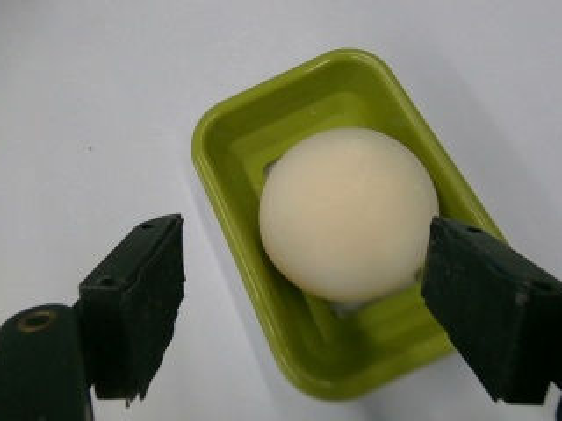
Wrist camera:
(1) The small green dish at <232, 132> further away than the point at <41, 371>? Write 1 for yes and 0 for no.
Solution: 1
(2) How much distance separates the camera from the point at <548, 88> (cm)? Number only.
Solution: 19
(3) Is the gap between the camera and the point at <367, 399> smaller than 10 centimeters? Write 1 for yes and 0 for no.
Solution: 0
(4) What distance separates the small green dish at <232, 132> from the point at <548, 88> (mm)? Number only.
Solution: 157
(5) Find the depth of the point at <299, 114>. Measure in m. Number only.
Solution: 0.18
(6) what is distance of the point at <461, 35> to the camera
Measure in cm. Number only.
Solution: 21
